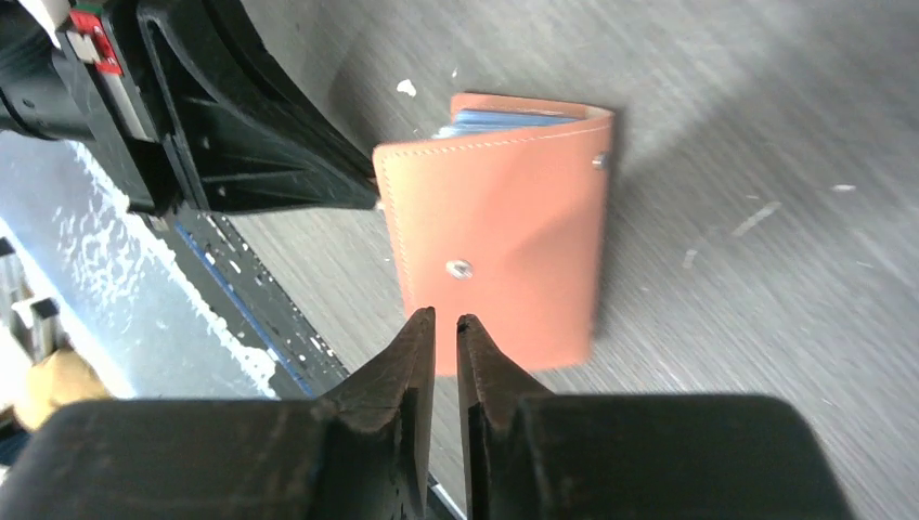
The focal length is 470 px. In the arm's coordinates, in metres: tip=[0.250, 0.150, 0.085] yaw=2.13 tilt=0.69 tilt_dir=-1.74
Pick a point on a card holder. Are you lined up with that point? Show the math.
Card holder: at (492, 195)
Where the gripper would land if lowered vertically: (501, 273)
Gap right in the picture ≈ -0.003 m
Gap up in the picture ≈ 0.030 m
Picture right, in the arm's axes = (cos(yaw), sin(yaw)) = (cos(2.13), sin(2.13)) = (-0.531, 0.848)
Picture up, in the arm's axes = (-sin(yaw), cos(yaw)) = (-0.848, -0.531)
Move = gap right * picture right + gap up * picture up = -0.003 * (-0.531, 0.848) + 0.030 * (-0.848, -0.531) = (-0.024, -0.018) m
Goal = tip + move = (0.250, 0.150) + (-0.024, -0.018) = (0.226, 0.132) m
Length of the move = sqrt((-0.024)^2 + (-0.018)^2) = 0.030 m
Lined up (within 0.02 m)? 0.030 >= 0.02, so no
